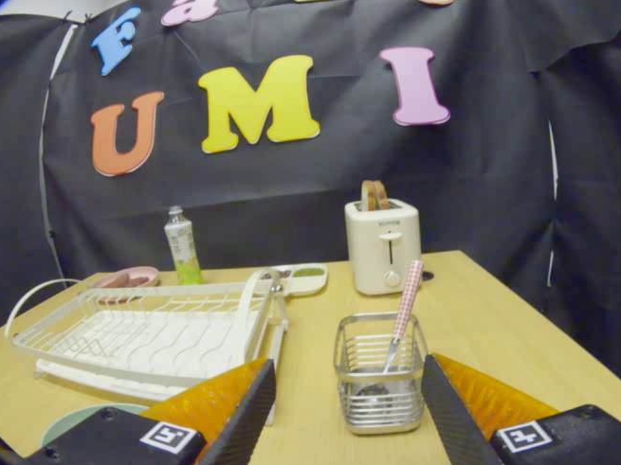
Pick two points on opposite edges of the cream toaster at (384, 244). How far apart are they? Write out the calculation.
True size ≈ 12.4 cm
Edges: (348, 248), (420, 242)
Size in the image = √((420 - 348)² + (248 - 242)²) = 72 px
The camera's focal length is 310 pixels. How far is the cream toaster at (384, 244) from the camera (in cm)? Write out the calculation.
Distance from the camera = focal length · true size / size in the image = 310 · 12.4 / 72 = 53.4 cm
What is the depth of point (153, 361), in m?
0.310
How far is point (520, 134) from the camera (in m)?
0.750
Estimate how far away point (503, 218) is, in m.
0.813
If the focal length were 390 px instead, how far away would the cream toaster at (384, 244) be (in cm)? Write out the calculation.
Distance from the camera = focal length · true size / size in the image = 390 · 12.4 / 72 = 67.2 cm
